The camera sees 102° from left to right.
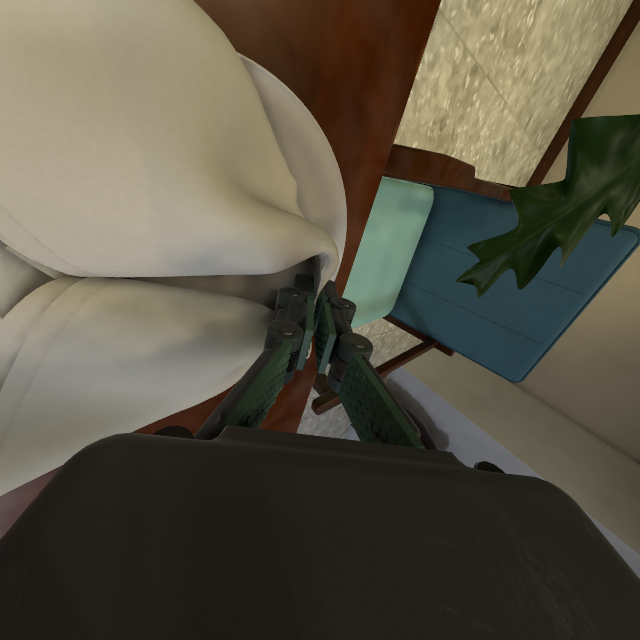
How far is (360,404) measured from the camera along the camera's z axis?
3.93 inches

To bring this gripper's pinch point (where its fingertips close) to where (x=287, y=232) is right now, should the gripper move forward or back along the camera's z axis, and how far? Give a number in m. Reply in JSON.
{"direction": "back", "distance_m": 0.050}

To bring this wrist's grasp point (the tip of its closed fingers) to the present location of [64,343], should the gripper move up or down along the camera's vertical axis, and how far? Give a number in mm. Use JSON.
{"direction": "down", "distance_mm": 22}

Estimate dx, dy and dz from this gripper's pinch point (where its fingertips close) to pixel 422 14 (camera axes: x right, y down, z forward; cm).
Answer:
(7.3, -19.4, 0.3)

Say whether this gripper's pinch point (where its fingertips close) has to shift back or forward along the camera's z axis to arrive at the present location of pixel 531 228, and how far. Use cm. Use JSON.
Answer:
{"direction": "forward", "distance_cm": 10.5}

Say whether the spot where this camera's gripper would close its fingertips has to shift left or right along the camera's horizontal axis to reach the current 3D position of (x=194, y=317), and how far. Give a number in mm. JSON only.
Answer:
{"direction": "left", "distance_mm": 61}

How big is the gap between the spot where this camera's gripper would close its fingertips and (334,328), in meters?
0.05

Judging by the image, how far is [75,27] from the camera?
0.08 m

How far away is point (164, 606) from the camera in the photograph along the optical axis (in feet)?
0.09

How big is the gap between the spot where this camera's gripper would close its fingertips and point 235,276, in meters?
0.06

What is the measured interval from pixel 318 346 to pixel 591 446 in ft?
10.30

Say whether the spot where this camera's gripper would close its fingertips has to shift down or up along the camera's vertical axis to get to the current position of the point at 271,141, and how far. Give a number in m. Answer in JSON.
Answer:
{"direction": "up", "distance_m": 0.084}

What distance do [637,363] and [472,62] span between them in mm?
2427

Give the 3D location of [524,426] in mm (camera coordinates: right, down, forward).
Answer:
(1733, 903, 2180)

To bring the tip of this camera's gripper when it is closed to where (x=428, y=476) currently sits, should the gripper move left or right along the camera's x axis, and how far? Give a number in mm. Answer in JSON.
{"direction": "right", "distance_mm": 24}

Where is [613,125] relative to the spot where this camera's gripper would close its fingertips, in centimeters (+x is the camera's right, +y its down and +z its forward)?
(22.4, -13.5, 2.3)

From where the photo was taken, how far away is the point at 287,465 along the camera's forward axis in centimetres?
4.2

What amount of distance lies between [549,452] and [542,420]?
337mm

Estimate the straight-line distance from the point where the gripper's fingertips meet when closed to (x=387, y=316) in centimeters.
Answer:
89.7

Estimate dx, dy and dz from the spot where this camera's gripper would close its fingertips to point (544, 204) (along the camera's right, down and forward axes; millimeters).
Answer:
(226, -103, 84)
